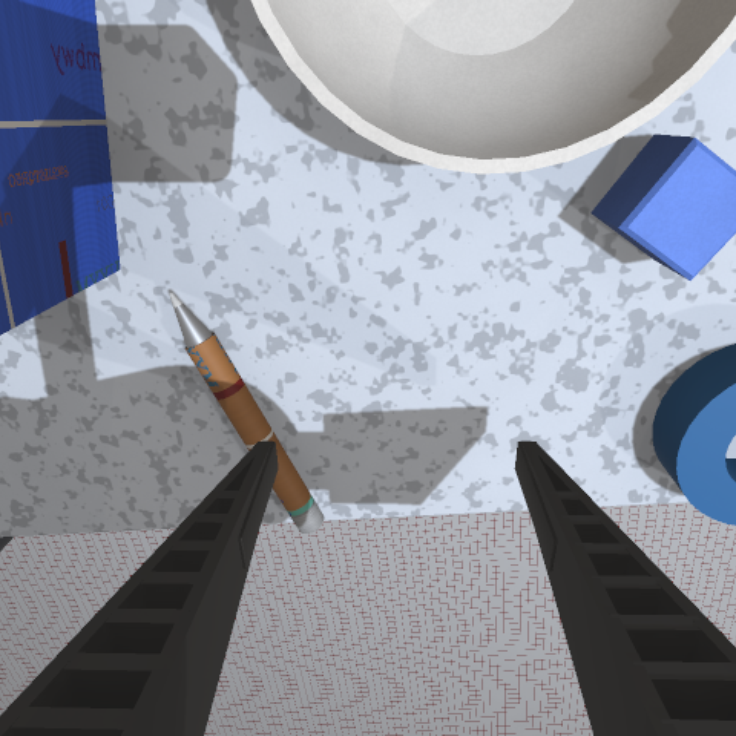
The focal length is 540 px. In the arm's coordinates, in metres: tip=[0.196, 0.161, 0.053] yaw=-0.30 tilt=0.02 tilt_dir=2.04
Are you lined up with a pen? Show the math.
Pen: at (246, 414)
Spot straight below the gripper: (396, 411)
Offset right in the image ≈ -0.052 m
Offset up in the image ≈ 0.005 m
Image right, in the arm's axes = (cos(yaw), sin(yaw)) = (cos(-0.30), sin(-0.30)) = (0.955, -0.296)
Image up, in the arm's axes = (-sin(yaw), cos(yaw)) = (0.296, 0.955)
Move = offset right * image right + offset up * image up = -0.052 * (0.955, -0.296) + 0.005 * (0.296, 0.955) = (-0.048, 0.020) m
Target = tip + move = (0.196, 0.161) + (-0.048, 0.020) = (0.148, 0.181) m
Distance to move = sqrt((-0.048)^2 + 0.020^2) = 0.052 m
Lined up (within 0.02 m)? 0.052 >= 0.02, so no
